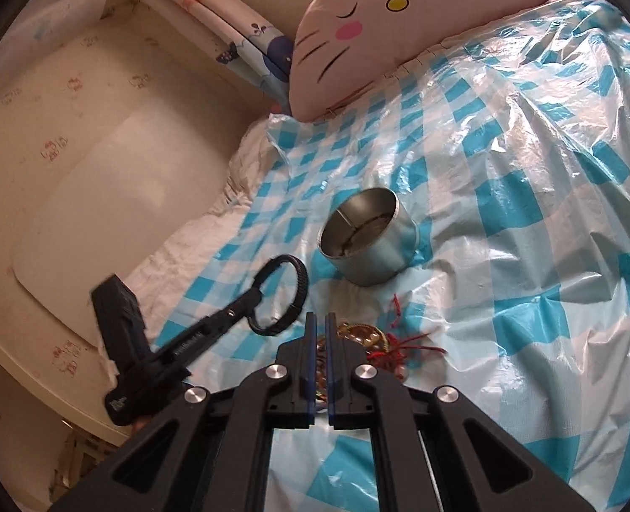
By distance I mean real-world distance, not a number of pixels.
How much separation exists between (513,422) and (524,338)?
0.165 ft

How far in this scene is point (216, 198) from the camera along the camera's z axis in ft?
3.21

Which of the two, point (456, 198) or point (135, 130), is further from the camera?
point (135, 130)

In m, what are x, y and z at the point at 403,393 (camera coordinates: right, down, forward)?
(0.026, 0.040, 0.065)

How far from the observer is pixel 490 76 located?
10.77 inches

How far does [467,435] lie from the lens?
46 millimetres

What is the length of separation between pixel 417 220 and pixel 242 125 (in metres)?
1.18

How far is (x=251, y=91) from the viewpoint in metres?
1.16

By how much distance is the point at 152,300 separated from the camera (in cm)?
46.7

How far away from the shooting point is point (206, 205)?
3.100 ft

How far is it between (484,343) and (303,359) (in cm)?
12.3

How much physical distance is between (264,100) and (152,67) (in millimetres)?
656

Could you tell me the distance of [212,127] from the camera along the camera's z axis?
1.03 meters

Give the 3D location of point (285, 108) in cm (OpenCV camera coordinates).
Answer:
(-12.0, -58.9, 91.4)

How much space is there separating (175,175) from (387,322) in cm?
97.7

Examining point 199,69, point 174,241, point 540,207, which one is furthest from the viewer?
point 199,69

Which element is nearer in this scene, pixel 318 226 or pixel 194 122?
pixel 318 226

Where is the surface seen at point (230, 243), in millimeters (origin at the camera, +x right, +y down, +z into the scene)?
(-194, -28, 577)

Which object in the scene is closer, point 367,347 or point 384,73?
point 367,347

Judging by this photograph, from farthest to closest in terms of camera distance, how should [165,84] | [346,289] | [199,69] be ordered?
[199,69] > [165,84] > [346,289]

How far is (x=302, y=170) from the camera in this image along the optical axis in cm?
68.9

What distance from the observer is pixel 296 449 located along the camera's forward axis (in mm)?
153

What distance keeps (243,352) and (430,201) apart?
0.30 meters
